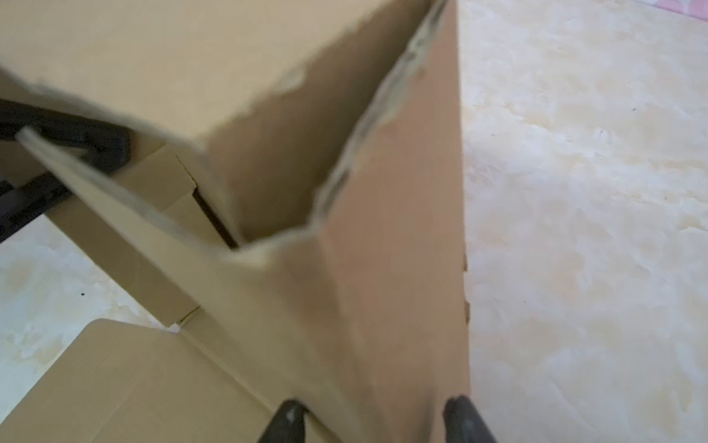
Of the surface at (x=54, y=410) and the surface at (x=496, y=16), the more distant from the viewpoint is the surface at (x=496, y=16).
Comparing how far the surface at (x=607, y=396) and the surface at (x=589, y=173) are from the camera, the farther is the surface at (x=589, y=173).
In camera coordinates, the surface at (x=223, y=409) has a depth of 28 cm.
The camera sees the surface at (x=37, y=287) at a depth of 33 cm.
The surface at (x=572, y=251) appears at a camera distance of 31 cm.
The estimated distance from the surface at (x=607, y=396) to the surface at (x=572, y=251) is 10 cm.
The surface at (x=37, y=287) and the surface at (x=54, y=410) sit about 9 cm from each other.
